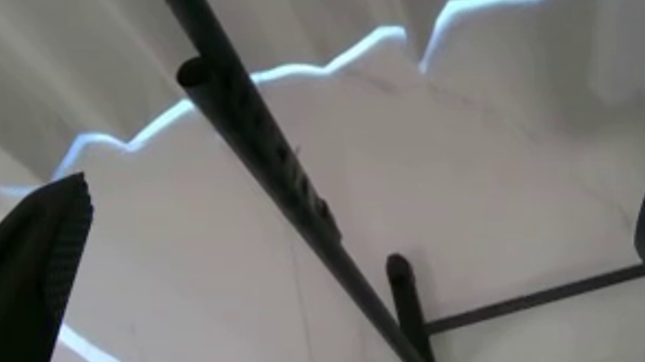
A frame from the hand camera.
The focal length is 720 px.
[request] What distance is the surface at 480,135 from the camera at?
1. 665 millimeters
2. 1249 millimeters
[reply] 2
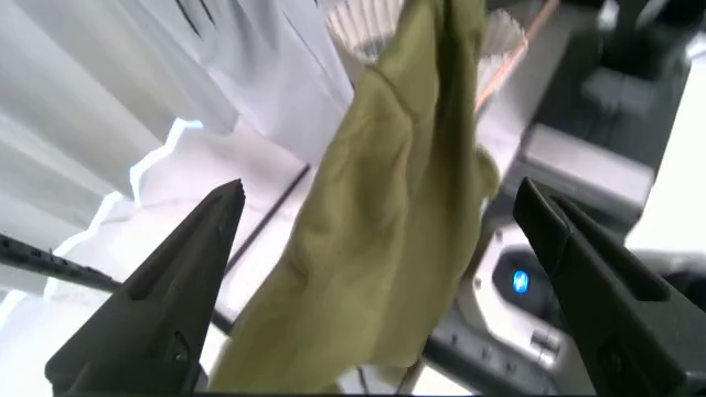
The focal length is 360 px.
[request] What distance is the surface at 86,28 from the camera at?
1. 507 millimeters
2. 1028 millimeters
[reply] 2
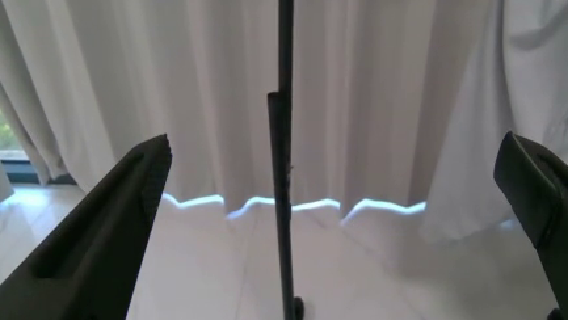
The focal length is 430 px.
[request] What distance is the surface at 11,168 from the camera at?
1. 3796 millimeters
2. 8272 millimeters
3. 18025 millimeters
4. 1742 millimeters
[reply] 4
